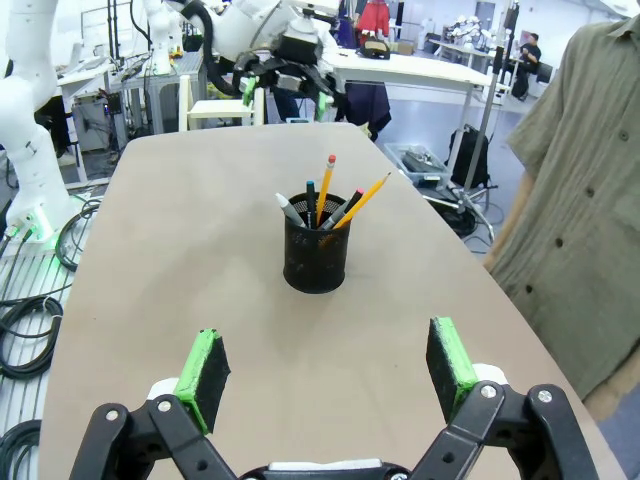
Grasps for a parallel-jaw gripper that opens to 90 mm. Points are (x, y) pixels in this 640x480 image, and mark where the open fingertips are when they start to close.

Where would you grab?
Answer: [[277, 229], [306, 220]]

